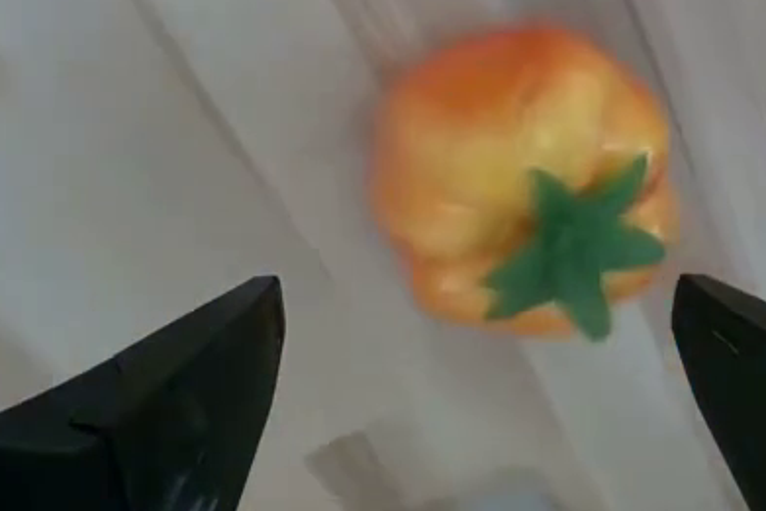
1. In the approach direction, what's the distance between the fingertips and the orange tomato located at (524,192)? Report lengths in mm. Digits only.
32
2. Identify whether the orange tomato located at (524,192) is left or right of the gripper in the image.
right
